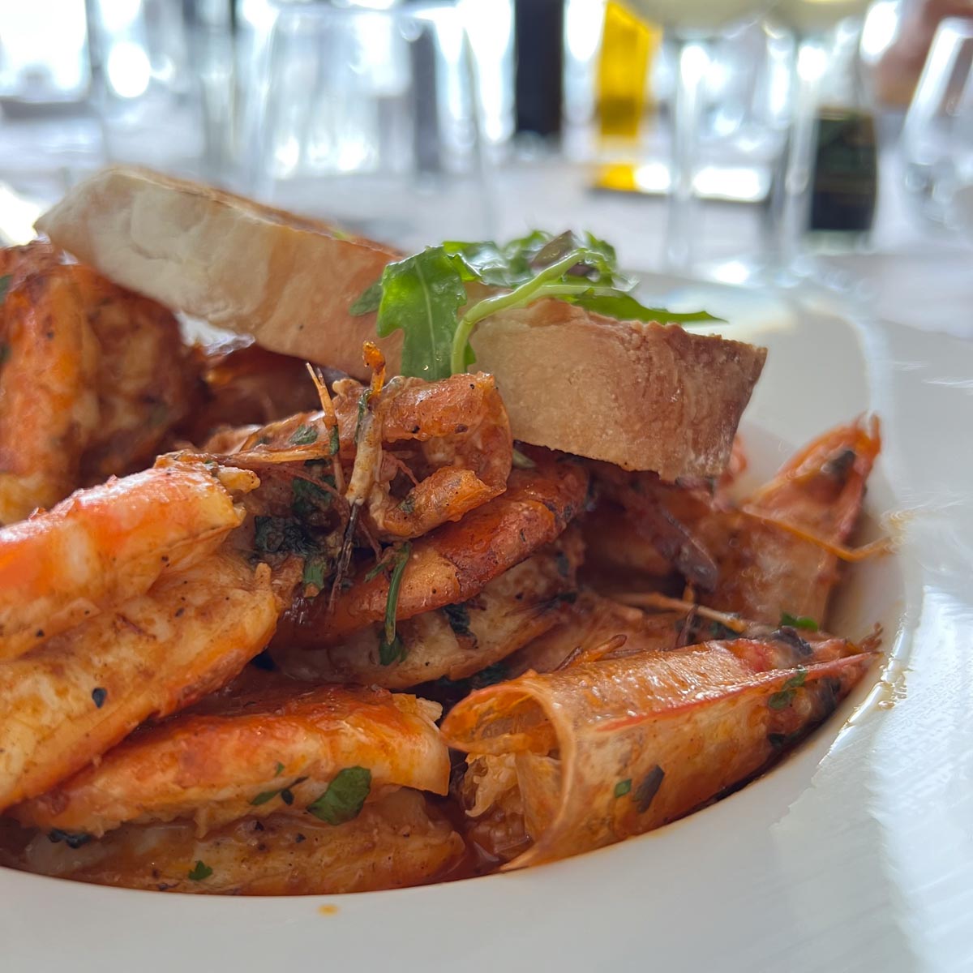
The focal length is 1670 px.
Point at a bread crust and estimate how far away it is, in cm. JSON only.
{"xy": [324, 279], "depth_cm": 28.9}
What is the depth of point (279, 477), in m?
0.26
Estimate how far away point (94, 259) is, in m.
0.30
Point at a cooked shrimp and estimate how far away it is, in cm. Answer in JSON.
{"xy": [264, 852], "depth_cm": 24.2}
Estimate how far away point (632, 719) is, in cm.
23.1
